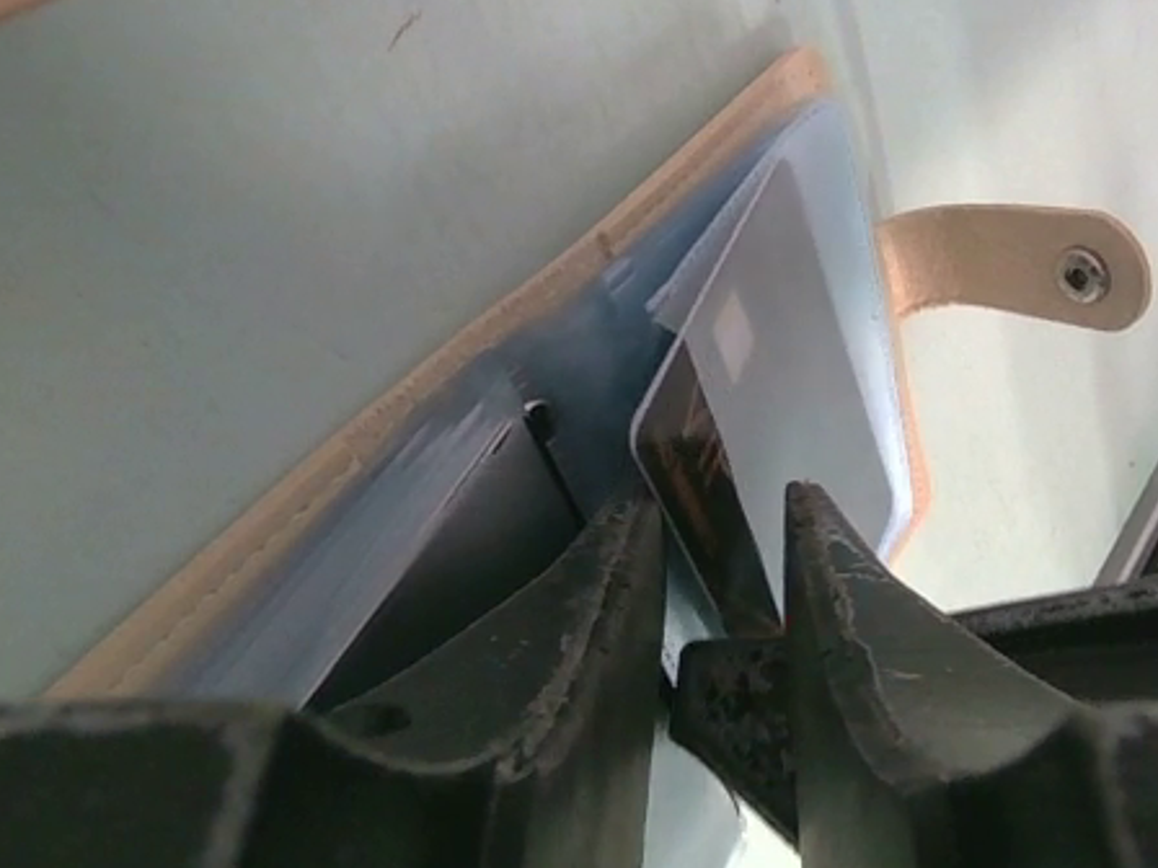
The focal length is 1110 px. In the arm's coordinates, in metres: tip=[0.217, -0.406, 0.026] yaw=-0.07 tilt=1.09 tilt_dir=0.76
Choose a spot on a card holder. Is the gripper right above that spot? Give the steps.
Card holder: at (1032, 262)
Spot straight below the gripper: (689, 496)
Offset right in the image ~ 0.072 m
Offset up in the image ~ 0.028 m
Image right, in the arm's axes = (cos(yaw), sin(yaw)) = (cos(-0.07), sin(-0.07)) = (0.998, -0.070)
Image up, in the arm's axes = (-sin(yaw), cos(yaw)) = (0.070, 0.998)
Move = offset right * image right + offset up * image up = 0.072 * (0.998, -0.070) + 0.028 * (0.070, 0.998) = (0.074, 0.023) m
New position = tip + move = (0.217, -0.406) + (0.074, 0.023) = (0.291, -0.383) m
Length of the move = sqrt(0.074**2 + 0.023**2) = 0.077 m
Lined up (within 0.02 m)? 0.077 >= 0.02, so no
